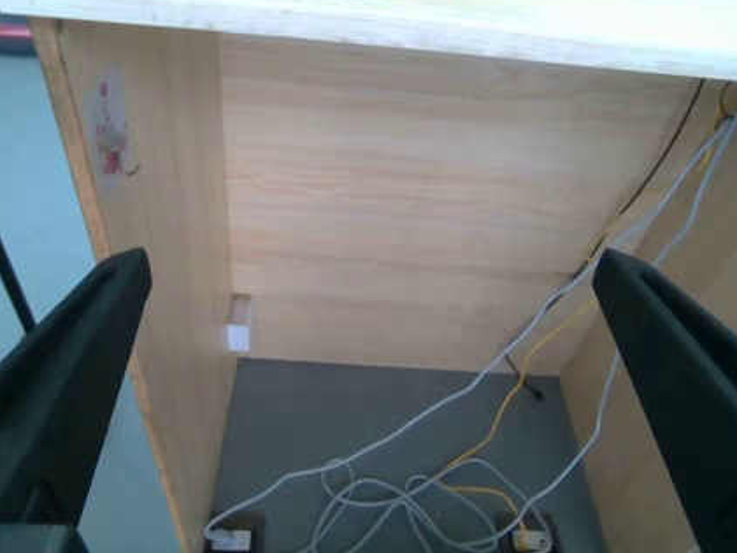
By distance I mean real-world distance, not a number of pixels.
* **est. distance point (436, 494) to point (330, 332):** 0.39 m
* **3D dist point (64, 281) to point (571, 302):** 1.26 m
* **measured depth of point (234, 539):** 1.06 m
* **distance from point (541, 399) to point (234, 539):** 0.73 m
* **depth to point (541, 399):** 1.37 m
* **estimated depth of point (571, 302):** 1.24 m
